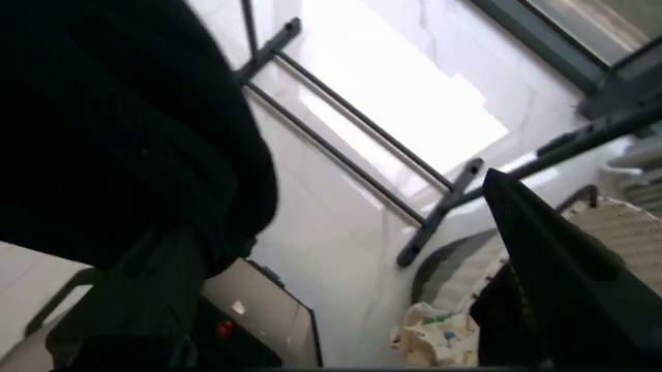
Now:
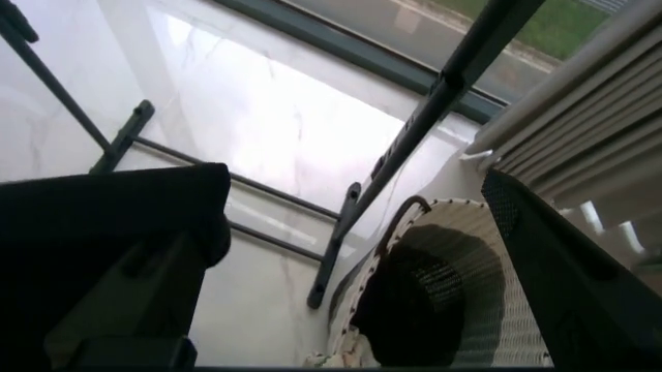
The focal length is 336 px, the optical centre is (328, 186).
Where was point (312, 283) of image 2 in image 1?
[407, 242]
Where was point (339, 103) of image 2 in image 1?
[484, 72]
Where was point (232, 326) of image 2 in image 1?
[322, 255]
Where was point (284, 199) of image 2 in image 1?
[403, 153]
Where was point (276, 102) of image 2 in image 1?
[419, 53]
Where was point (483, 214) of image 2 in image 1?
[644, 230]
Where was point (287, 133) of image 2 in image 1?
[421, 88]
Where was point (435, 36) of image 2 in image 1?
[627, 21]
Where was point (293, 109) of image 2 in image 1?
[434, 64]
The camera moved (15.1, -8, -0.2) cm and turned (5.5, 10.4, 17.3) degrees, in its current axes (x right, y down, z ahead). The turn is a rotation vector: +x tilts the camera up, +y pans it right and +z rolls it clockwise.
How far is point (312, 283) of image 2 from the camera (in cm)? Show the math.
Match in image 1: (407, 242)
Lens distortion: small
Without the rotation = (407, 242) rotated by (-5.5, -10.4, -17.3) degrees = (364, 256)
Disparity in x = 364 - 312 = 52 px
Pixels from centre = 364 - 328 = 36 px
Depth = (focal length * move right - pixels from centre * move ahead) / disparity = (336 * 15.1 - 36 * (-0.2)) / 52 = (5073.6 - (-7.2)) / 52 = 5080.8 / 52 = 97.7 cm
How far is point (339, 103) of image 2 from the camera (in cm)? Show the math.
Match in image 1: (484, 72)
Lens distortion: small
Without the rotation = (484, 72) rotated by (-5.5, -10.4, -17.3) degrees = (380, 83)
Disparity in x = 380 - 339 = 41 px
Pixels from centre = 380 - 328 = 52 px
Depth = (focal length * move right - pixels from centre * move ahead) / disparity = (336 * 15.1 - 52 * (-0.2)) / 41 = (5073.6 - (-10.4)) / 41 = 5084 / 41 = 124.0 cm
